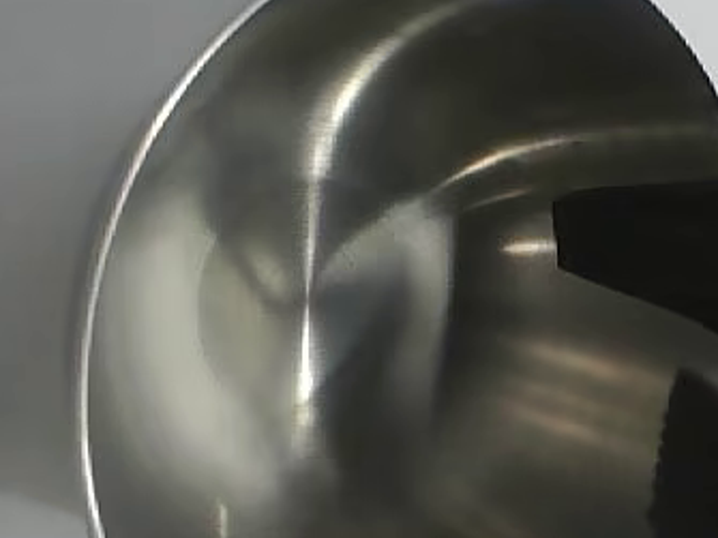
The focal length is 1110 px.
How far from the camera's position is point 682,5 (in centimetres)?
42.5

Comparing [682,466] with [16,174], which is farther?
[16,174]

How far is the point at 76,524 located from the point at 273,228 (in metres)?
0.105

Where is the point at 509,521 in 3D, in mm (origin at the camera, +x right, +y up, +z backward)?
(42, -71, -322)

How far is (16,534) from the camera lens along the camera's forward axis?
0.324 m

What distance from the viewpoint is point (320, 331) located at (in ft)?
1.122

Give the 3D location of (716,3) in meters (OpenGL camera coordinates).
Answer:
(0.139, 0.103, -0.434)

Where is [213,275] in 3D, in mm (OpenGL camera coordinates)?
(-43, -2, -325)

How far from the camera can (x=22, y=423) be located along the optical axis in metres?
0.320

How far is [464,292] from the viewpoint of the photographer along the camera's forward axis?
34.4cm

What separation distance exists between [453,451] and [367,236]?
6.9 centimetres

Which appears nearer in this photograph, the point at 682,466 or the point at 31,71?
the point at 682,466

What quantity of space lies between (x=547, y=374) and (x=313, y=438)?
7.2 cm

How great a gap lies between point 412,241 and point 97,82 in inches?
4.17

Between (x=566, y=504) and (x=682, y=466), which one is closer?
(x=682, y=466)

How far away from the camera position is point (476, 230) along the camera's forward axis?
339mm

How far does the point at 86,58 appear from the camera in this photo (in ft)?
1.039

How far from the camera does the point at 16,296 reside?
1.030 feet

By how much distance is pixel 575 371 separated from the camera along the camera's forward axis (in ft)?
1.086

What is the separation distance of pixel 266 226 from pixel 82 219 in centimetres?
5.4

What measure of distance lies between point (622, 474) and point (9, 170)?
19.0 cm
